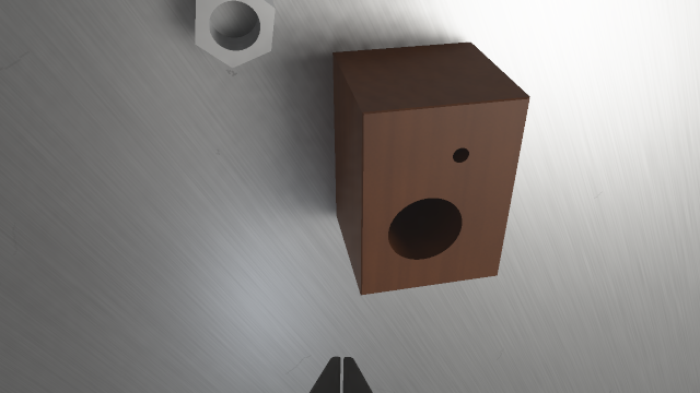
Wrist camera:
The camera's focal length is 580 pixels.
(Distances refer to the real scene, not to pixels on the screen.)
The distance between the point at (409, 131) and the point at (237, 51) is 2.6 inches.
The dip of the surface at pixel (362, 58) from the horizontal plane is 90 degrees.
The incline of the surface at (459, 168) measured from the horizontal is 1 degree.
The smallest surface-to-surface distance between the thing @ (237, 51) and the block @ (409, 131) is 1.0 inches.
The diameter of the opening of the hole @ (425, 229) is 1.1 inches.
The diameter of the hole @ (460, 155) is 0.2 inches.
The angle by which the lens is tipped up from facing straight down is 36 degrees.
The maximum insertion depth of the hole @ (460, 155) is 0.2 inches.
